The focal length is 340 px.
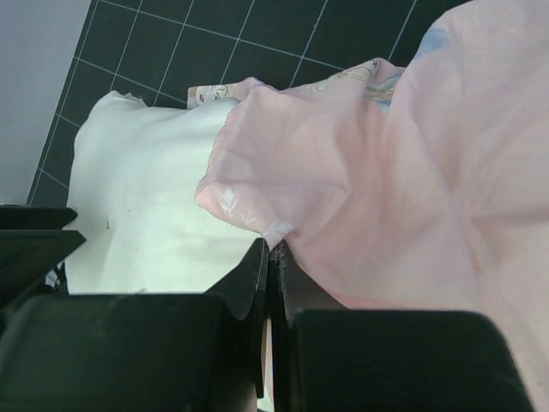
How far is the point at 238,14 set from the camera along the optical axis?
1.528ft

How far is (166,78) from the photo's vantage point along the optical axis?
0.513 metres

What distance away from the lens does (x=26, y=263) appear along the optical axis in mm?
262

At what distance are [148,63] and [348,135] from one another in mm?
427

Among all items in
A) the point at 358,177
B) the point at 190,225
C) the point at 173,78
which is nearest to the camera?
the point at 358,177

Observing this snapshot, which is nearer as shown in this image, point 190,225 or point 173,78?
point 190,225

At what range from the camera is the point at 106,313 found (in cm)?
3.5

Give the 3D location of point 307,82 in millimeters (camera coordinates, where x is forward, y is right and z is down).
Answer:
(424, 40, -155)

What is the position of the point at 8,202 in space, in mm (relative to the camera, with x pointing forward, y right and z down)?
(658, -530, -5)

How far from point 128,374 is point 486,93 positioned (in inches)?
10.98

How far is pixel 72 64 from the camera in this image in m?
0.602

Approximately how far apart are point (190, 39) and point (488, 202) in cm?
45.5

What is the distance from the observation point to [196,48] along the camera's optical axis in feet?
1.616

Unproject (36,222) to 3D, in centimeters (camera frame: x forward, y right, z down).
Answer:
(34.2, -24.7, 1.8)

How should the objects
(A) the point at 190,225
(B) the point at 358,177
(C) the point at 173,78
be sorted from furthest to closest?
(C) the point at 173,78
(A) the point at 190,225
(B) the point at 358,177

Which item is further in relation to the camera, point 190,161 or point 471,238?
point 190,161

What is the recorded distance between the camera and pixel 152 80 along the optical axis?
524 millimetres

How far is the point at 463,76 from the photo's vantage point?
0.237 m

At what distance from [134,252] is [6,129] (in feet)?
1.599

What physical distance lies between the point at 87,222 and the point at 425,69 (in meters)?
0.350

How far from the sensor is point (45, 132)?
2.111ft

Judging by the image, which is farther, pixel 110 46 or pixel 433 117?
pixel 110 46

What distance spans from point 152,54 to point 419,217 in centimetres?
48.4
